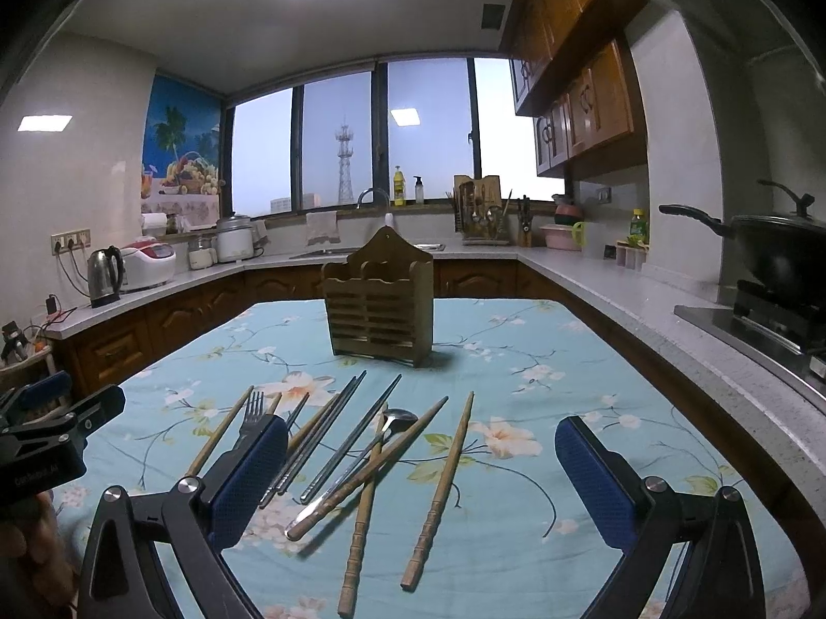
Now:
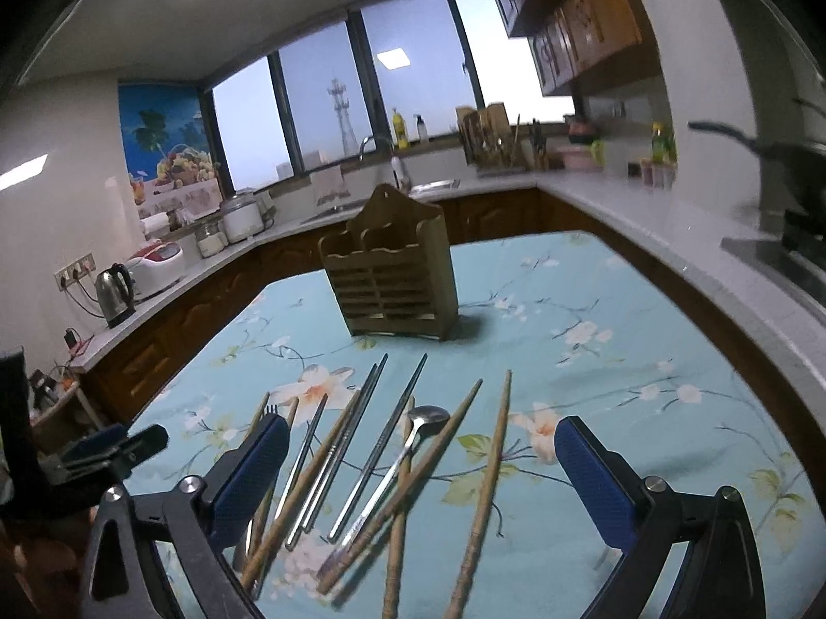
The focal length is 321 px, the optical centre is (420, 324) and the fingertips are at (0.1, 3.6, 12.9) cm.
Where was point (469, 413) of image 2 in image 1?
[435, 419]
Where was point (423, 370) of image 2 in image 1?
[397, 385]
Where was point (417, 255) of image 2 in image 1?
[408, 288]
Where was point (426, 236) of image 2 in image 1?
[416, 275]
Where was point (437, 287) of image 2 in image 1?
[418, 321]
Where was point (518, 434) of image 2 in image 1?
[476, 436]
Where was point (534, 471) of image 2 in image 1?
[488, 463]
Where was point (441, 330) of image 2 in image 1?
[415, 358]
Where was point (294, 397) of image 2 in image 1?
[277, 393]
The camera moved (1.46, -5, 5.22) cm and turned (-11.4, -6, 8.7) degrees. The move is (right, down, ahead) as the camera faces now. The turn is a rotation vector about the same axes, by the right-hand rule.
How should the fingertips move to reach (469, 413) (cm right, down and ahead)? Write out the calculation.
Match in image 1: (435, 419)
Lens distortion: small
Corrected for the turn = (435, 419) rotated by (11.4, 6, -8.7) degrees = (477, 348)
Parallax in y = 348 - 413 = -65 px
Pixels from centre = 348 - 324 = 24 px
Depth = (focal length * move down - pixels from centre * move ahead) / parallax = (321 * (-5) - 24 * 5.22) / (-65) = (-1605 - 125.28) / (-65) = -1730.28 / (-65) = 26.6 cm
Right of the camera ~ 4.2 cm
Down from the camera ~ 7.6 cm
From the fingertips = (right, down, depth) - fingertips = (4.2, 7.6, 26.6) - (0.1, 3.6, 12.9) = (4.1, 4.0, 13.7) cm
Between the fingers? no
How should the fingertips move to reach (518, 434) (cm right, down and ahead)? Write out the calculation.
Match in image 1: (476, 436)
Lens distortion: small
Corrected for the turn = (476, 436) rotated by (11.4, 6, -8.7) degrees = (519, 358)
Parallax in y = 358 - 434 = -76 px
Pixels from centre = 358 - 324 = 34 px
Depth = (focal length * move down - pixels from centre * move ahead) / parallax = (321 * (-5) - 34 * 5.22) / (-76) = (-1605 - 177.48) / (-76) = -1782.48 / (-76) = 23.5 cm
Right of the camera ~ 7.7 cm
Down from the camera ~ 8.6 cm
From the fingertips = (right, down, depth) - fingertips = (7.7, 8.6, 23.5) - (0.1, 3.6, 12.9) = (7.6, 5.0, 10.6) cm
Between the fingers? no
